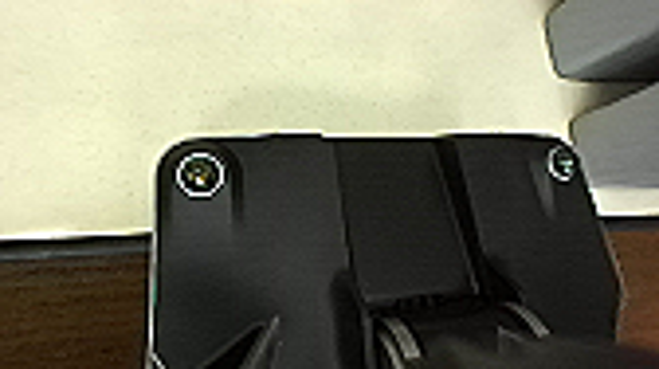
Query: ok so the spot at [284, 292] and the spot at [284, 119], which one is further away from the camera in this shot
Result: The spot at [284, 119]
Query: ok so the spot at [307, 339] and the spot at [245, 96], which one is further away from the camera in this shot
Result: The spot at [245, 96]
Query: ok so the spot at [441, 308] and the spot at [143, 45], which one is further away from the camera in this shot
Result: The spot at [143, 45]
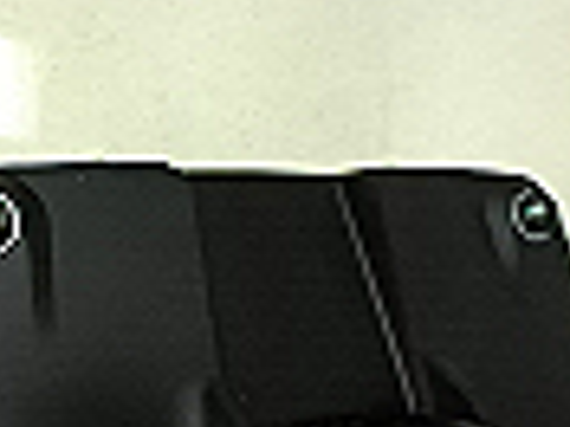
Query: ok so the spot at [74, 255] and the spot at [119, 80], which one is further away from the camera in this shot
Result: The spot at [119, 80]
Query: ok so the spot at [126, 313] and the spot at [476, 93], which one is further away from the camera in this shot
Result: The spot at [476, 93]
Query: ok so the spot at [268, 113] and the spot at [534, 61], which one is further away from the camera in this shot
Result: The spot at [534, 61]
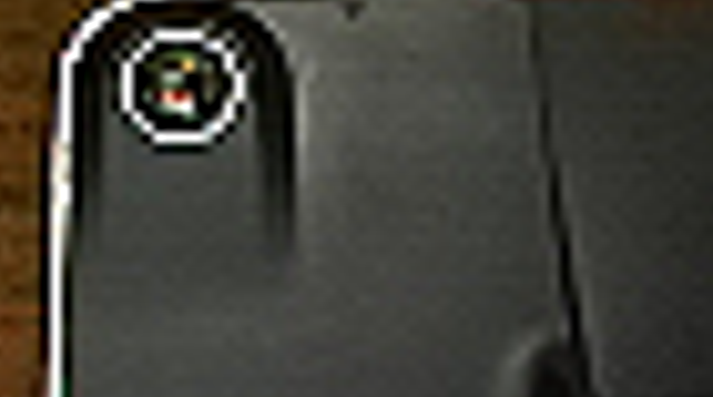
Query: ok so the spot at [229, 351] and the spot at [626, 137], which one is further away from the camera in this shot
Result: The spot at [626, 137]
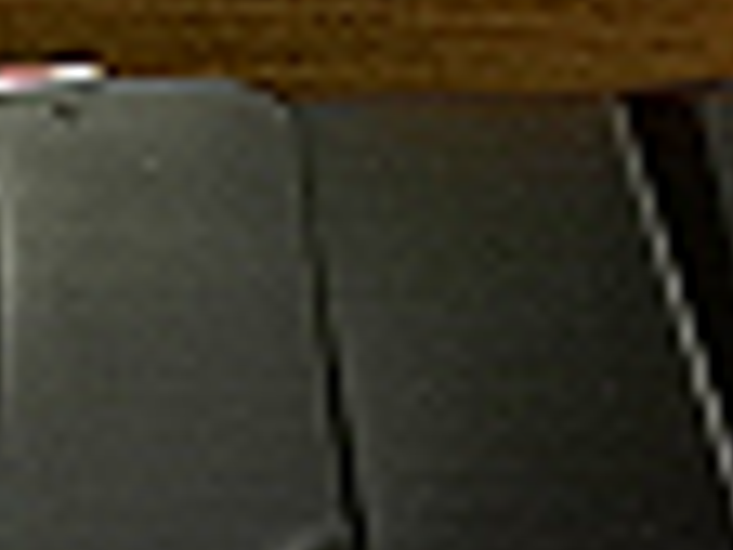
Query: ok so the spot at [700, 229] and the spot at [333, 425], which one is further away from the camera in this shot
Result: The spot at [700, 229]
